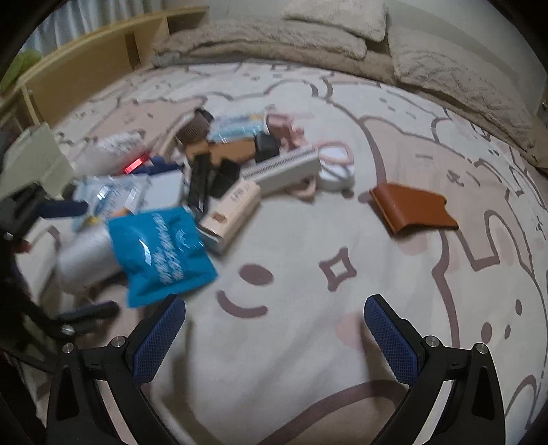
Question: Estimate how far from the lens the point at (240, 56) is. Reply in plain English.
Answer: 522 mm.

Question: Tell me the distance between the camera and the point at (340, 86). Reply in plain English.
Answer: 372 mm, roughly.

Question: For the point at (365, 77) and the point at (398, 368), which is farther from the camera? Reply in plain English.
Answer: It would be the point at (365, 77).

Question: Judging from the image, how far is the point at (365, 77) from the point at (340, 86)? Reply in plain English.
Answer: Approximately 212 mm.

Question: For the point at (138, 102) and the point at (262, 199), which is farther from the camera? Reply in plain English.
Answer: The point at (138, 102) is the more distant one.

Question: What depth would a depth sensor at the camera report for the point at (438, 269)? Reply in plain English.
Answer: Somewhere near 140 mm.

